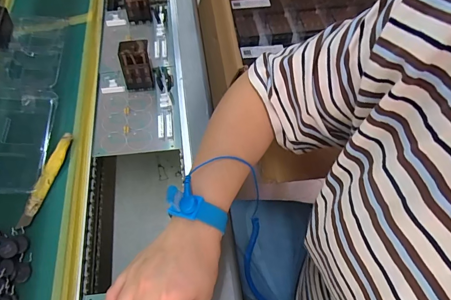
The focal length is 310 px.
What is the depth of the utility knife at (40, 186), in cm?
39.8
